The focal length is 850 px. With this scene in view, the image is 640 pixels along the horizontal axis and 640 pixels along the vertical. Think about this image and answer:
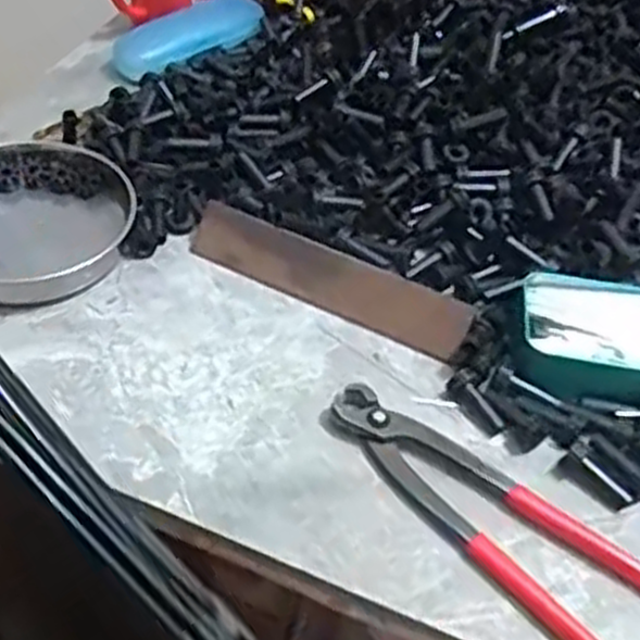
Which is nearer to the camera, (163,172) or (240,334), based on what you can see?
(240,334)

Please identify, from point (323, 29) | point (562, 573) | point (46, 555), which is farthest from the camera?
point (46, 555)

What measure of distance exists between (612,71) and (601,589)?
41.5 cm

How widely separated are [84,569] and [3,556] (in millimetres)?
87

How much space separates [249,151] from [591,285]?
0.824 feet

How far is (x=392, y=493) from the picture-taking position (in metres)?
0.453

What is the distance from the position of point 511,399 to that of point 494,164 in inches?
7.60

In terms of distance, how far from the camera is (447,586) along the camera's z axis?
1.386ft

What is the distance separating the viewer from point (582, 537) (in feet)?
1.451

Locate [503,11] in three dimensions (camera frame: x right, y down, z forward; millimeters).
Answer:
(154, -260, 720)

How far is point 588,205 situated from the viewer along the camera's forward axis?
57.7 cm

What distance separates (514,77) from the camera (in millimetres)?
648

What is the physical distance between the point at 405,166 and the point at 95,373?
0.263m

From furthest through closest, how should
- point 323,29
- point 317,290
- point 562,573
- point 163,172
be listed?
point 323,29
point 163,172
point 317,290
point 562,573

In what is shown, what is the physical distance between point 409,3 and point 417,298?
34.7 centimetres

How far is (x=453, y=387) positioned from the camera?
0.498 m

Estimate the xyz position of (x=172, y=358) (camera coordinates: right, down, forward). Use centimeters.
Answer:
(-8.7, 2.2, 49.8)

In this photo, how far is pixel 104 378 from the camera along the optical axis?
0.483m

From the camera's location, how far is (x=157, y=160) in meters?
0.607

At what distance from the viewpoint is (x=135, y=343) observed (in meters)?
0.505

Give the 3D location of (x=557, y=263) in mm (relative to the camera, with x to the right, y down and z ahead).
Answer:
(151, -37, 562)

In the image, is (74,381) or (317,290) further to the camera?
(317,290)

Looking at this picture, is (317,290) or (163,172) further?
(163,172)
